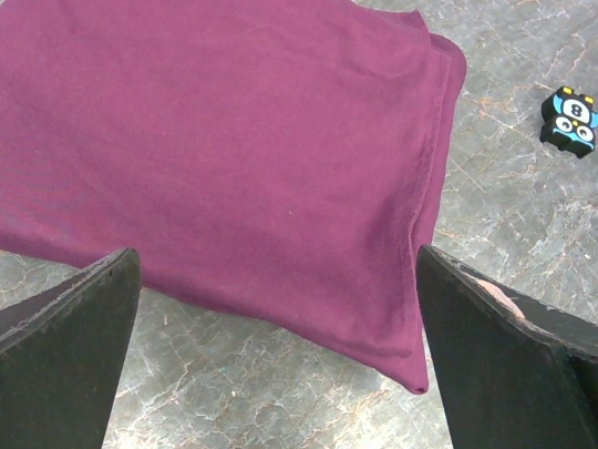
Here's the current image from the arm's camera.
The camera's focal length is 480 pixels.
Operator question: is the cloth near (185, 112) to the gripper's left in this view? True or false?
true
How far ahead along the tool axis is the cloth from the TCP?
0.193 meters
